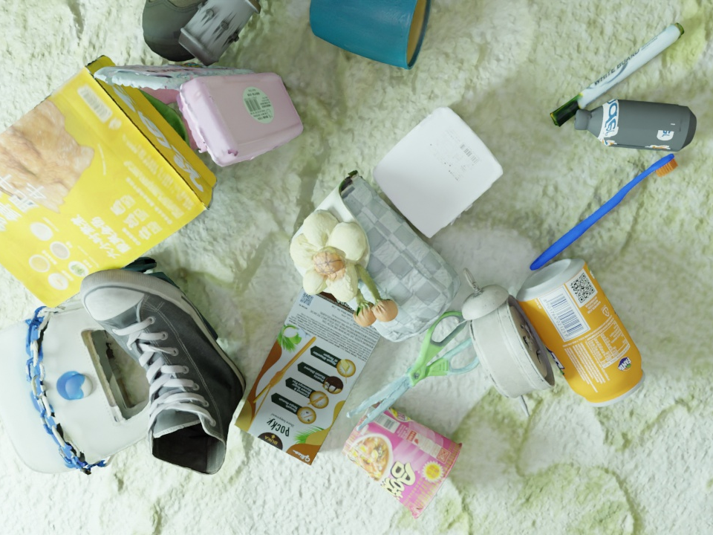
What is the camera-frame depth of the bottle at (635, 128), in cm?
67.2
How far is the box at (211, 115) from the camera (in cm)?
63.8
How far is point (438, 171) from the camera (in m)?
0.67
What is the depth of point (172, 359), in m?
0.66
